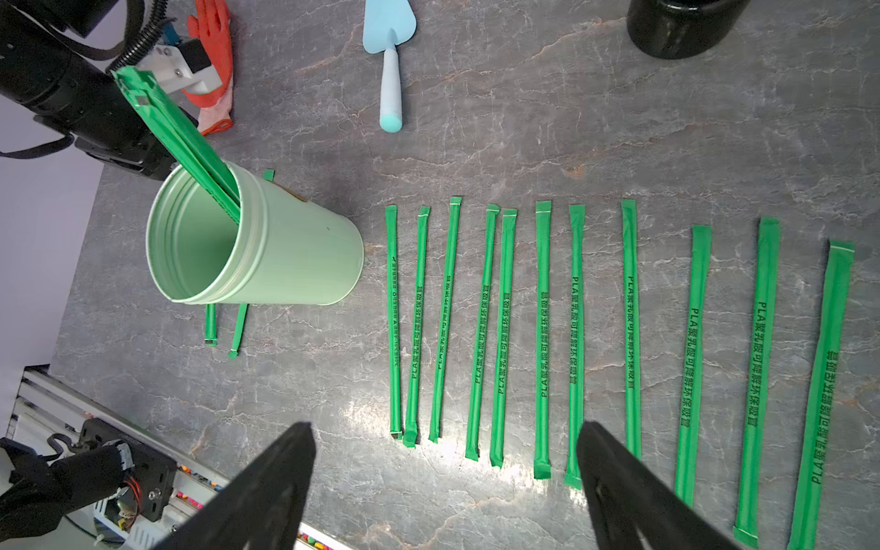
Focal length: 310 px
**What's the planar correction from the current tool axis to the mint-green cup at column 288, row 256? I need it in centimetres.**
13.5 cm left; 2.4 cm down

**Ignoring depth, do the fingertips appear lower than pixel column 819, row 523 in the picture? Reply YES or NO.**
NO

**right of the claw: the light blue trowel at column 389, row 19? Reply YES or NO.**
NO

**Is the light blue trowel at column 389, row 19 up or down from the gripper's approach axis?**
up

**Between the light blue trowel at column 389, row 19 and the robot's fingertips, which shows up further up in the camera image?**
the light blue trowel at column 389, row 19

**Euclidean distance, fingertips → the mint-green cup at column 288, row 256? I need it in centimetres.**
22.7 cm

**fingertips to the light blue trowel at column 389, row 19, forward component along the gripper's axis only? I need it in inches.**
16.0 in

